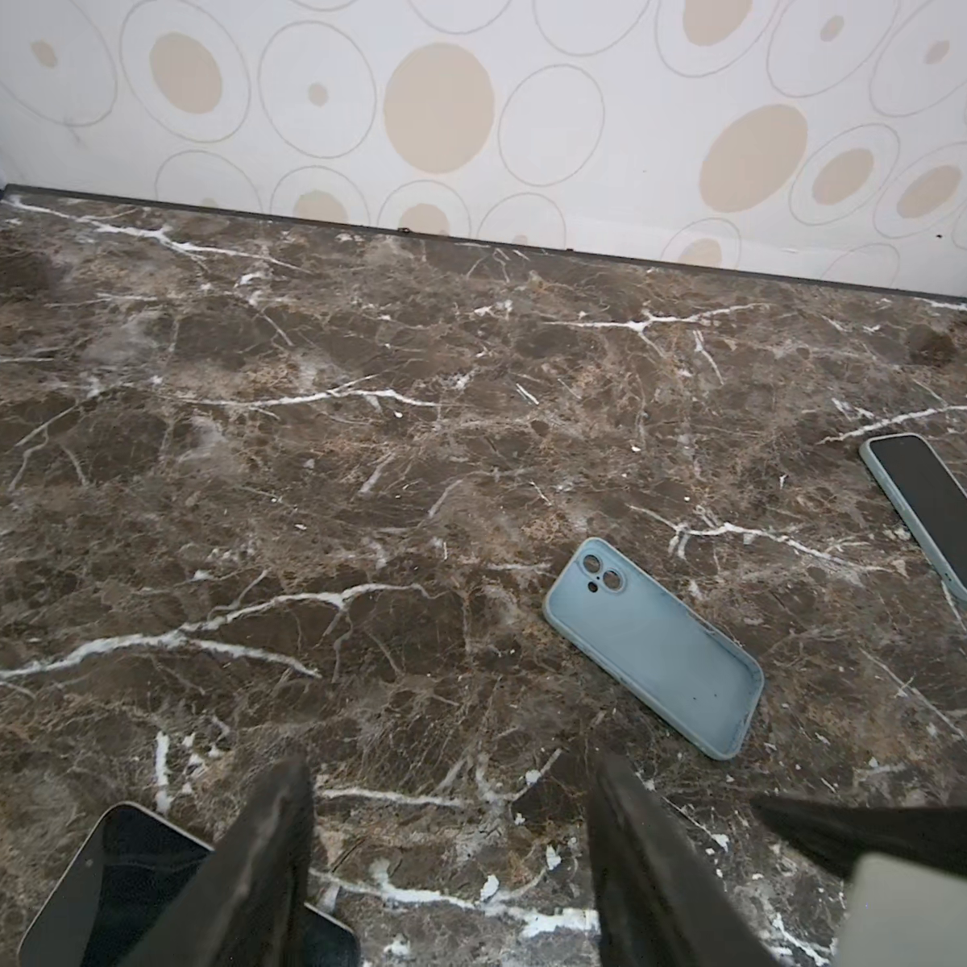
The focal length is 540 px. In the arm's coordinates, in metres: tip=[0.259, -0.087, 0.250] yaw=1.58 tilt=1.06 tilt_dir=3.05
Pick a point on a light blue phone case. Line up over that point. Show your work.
Light blue phone case: at (633, 626)
Going straight down, the gripper lands at: (363, 849)
Gap right in the picture ≈ 0.180 m
Gap up in the picture ≈ 0.123 m
Picture right, in the arm's axes = (cos(yaw), sin(yaw)) = (cos(1.58), sin(1.58)) = (-0.009, 1.000)
Picture up, in the arm's axes = (-sin(yaw), cos(yaw)) = (-1.000, -0.009)
Move = gap right · picture right + gap up · picture up = 0.180 · (-0.009, 1.000) + 0.123 · (-1.000, -0.009) = (-0.125, 0.179) m
New position = tip + move = (0.259, -0.087) + (-0.125, 0.179) = (0.134, 0.092) m
Length of the move = √((-0.125)² + 0.179²) = 0.218 m
Lined up before moving (within 0.02 m)? 0.218 ≥ 0.02, so no
